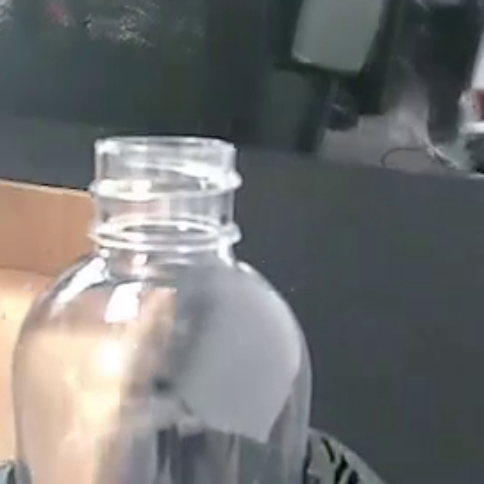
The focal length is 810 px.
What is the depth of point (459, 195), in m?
0.40
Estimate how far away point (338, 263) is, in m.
0.37
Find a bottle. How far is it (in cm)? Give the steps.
Pixel: (159, 379)
Endpoints: (16, 457), (304, 457)
Size in the image = 304 − 16 = 288 px
Physical size ≈ 4.0 cm
Distance = focal length × physical size / size in the image = 810 × 4.0 / 288 = 11.2 cm
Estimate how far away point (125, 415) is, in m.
0.10
